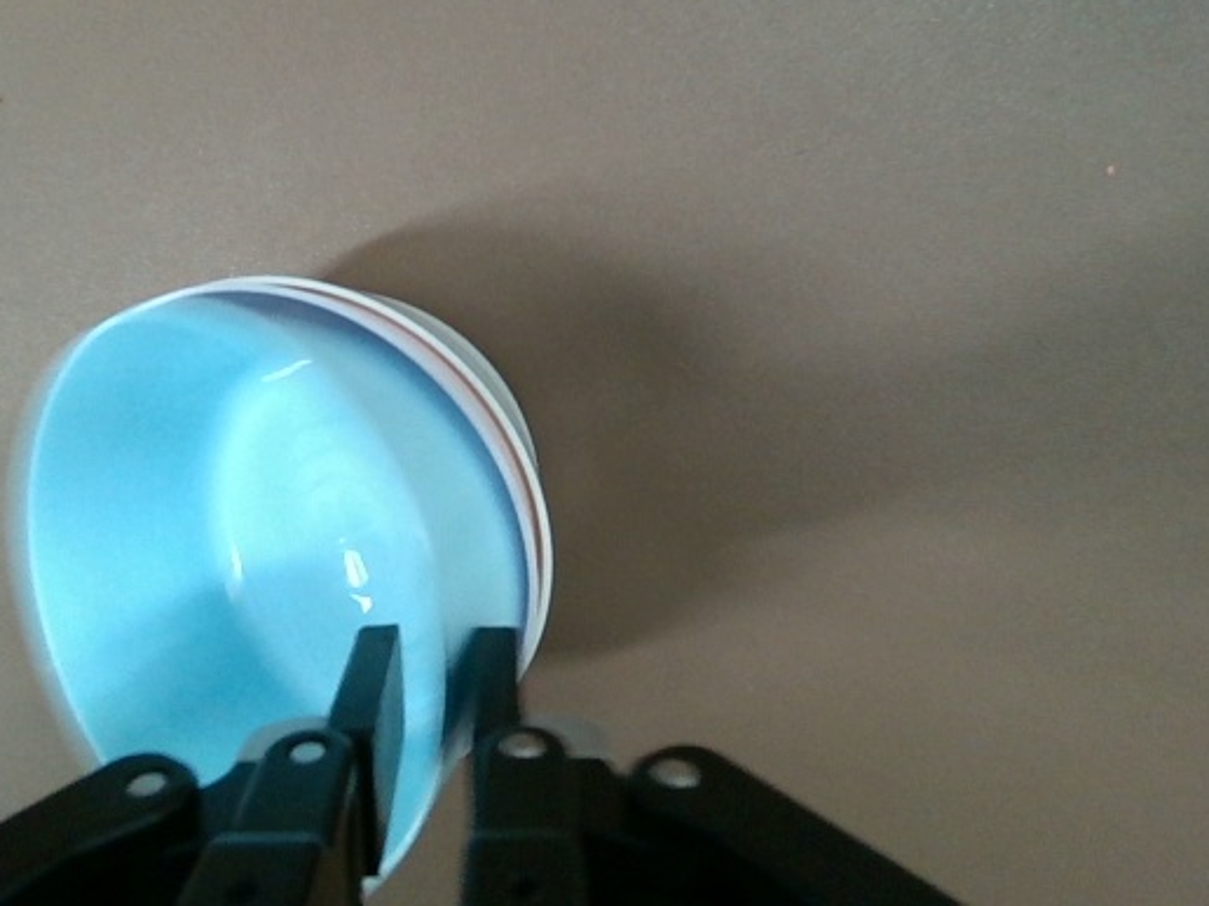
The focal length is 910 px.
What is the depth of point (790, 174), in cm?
19.9
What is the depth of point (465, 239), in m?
0.219
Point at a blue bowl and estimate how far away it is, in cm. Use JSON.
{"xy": [268, 467], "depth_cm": 21.2}
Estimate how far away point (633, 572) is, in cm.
22.7
